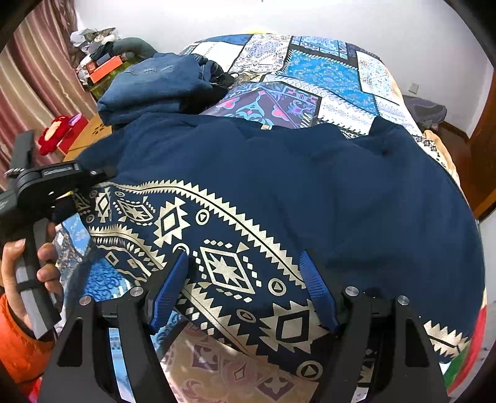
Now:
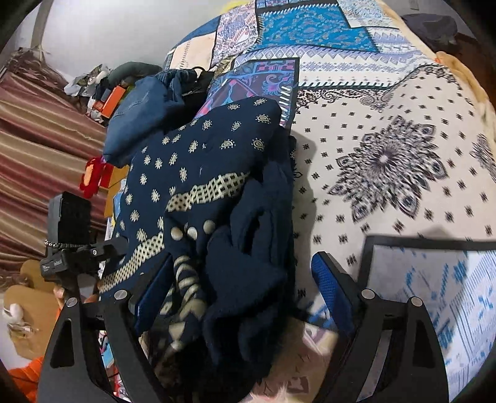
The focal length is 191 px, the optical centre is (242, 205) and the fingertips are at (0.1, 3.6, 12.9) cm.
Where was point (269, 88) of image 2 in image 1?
[293, 110]
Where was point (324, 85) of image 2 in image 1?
[337, 125]
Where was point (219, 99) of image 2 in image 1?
[245, 100]
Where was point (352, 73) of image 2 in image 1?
[359, 125]
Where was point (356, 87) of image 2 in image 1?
[361, 135]
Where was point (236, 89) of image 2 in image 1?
[264, 99]
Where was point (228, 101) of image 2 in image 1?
[254, 105]
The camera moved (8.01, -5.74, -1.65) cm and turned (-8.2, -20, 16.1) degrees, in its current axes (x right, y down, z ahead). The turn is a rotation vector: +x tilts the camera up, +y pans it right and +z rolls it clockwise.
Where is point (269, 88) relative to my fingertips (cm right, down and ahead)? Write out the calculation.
Match in image 1: (293, 110)
Lens distortion: large, but it mostly cancels out here
With the camera's turn undone = (293, 110) rotated by (8.2, 20, -16.1) degrees = (341, 30)
Disparity in x = 341 - 269 = 72 px
Pixels from centre = 341 - 242 = 99 px
Depth = (focal length · move right - pixels from centre · move ahead) / disparity = (191 · 8.01 - 99 · (-1.65)) / 72 = (1529.91 - (-163.35)) / 72 = 1693.26 / 72 = 23.5 cm
Right of the camera ≈ 3.9 cm
Down from the camera ≈ -16.8 cm
Offset = (right, down, depth) - fingertips = (3.9, -16.8, 23.5) - (0.1, 3.6, 12.9) = (3.8, -20.4, 10.6) cm
Between the fingers? no
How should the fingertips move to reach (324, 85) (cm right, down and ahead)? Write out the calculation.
Match in image 1: (337, 125)
Lens distortion: large, but it mostly cancels out here
With the camera's turn undone = (337, 125) rotated by (8.2, 20, -16.1) degrees = (413, 16)
Disparity in x = 413 - 324 = 89 px
Pixels from centre = 413 - 242 = 171 px
Depth = (focal length · move right - pixels from centre · move ahead) / disparity = (191 · 8.01 - 171 · (-1.65)) / 89 = (1529.91 - (-282.15)) / 89 = 1812.06 / 89 = 20.4 cm
Right of the camera ≈ 11.2 cm
Down from the camera ≈ -16.3 cm
Offset = (right, down, depth) - fingertips = (11.2, -16.3, 20.4) - (0.1, 3.6, 12.9) = (11.1, -19.9, 7.5) cm
Between the fingers? no
